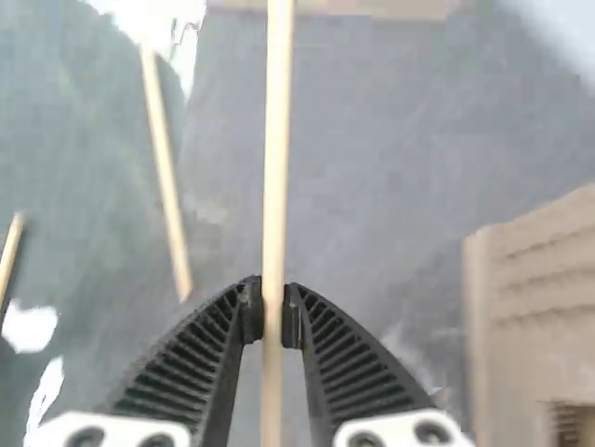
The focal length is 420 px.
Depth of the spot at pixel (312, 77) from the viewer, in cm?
28.4 cm

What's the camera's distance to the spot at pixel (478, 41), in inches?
12.2 in

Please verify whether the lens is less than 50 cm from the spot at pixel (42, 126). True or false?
true

